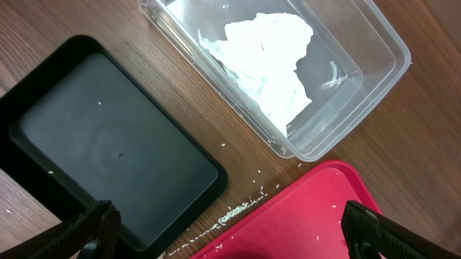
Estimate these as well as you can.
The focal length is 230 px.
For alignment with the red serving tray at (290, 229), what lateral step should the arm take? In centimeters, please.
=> Right 9.3 centimeters.
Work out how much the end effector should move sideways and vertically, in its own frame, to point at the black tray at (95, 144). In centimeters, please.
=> Left 18.6 centimeters, down 8.6 centimeters.
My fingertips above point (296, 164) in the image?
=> No.
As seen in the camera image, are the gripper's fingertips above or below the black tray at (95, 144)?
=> Below.
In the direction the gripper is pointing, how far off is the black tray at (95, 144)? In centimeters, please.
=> Approx. 20.7 centimeters.
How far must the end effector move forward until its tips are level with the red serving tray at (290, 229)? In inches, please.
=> Approx. 7.3 inches.
